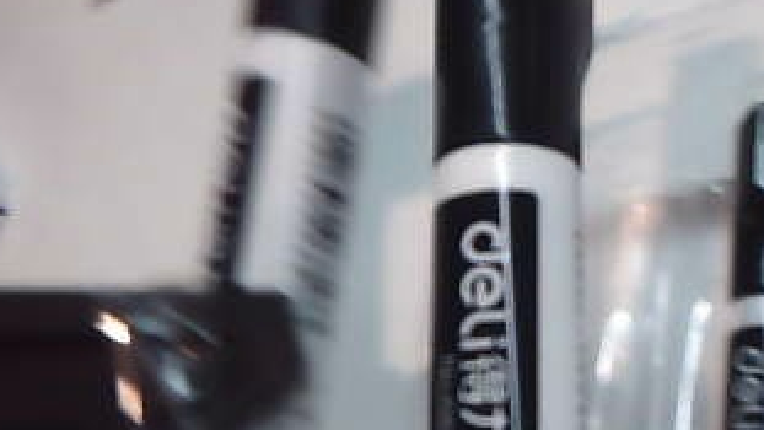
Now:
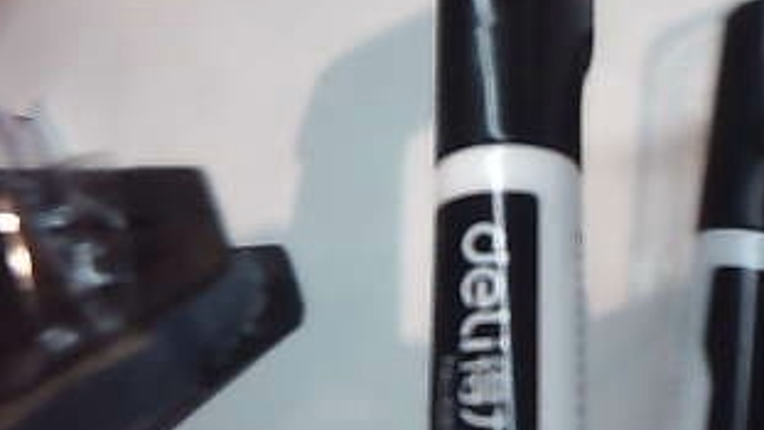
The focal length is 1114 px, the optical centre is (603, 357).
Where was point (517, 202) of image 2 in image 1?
moved
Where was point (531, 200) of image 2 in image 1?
moved
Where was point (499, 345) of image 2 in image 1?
moved
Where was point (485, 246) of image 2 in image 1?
moved
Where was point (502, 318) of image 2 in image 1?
moved
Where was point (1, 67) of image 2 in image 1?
out of view
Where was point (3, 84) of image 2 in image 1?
out of view
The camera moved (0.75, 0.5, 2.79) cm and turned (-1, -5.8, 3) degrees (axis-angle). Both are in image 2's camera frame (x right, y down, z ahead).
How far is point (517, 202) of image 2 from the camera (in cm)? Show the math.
Same point in image 1: it moved, so can't triangulate
Depth by eye ≈ 10.5 cm
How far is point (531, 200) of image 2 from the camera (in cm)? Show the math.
Same point in image 1: it moved, so can't triangulate
Depth by eye ≈ 10.6 cm
